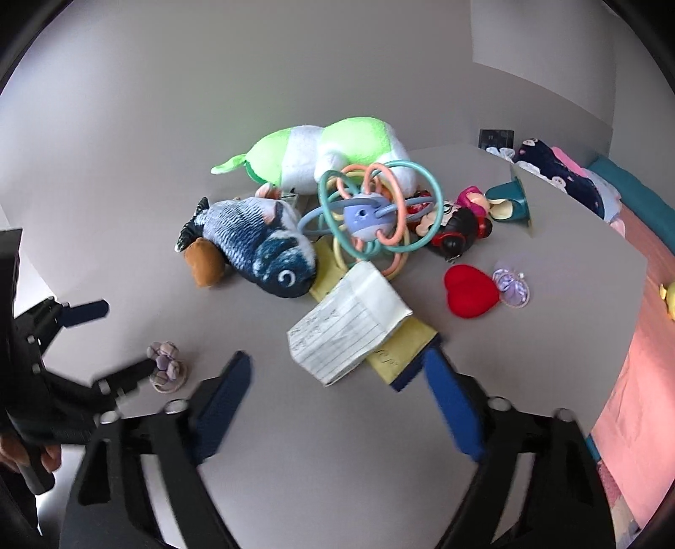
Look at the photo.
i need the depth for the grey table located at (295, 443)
Depth: 0.135m.
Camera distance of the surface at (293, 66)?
Somewhere near 0.278m.
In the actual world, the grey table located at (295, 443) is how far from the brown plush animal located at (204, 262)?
Around 0.170m, point to point.
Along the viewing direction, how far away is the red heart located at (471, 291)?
Approximately 0.176m.
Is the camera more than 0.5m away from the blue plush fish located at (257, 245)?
Nope
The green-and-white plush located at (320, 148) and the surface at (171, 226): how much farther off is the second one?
Depth difference is 0.112m.
